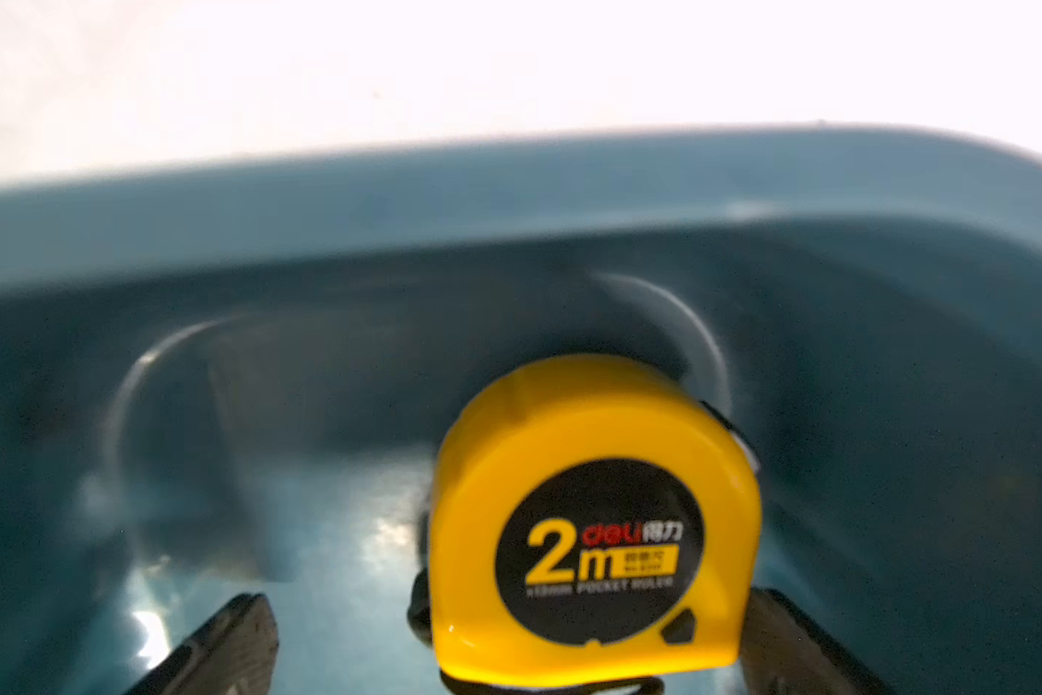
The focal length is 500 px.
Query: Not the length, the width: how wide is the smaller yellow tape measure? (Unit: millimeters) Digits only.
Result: 55
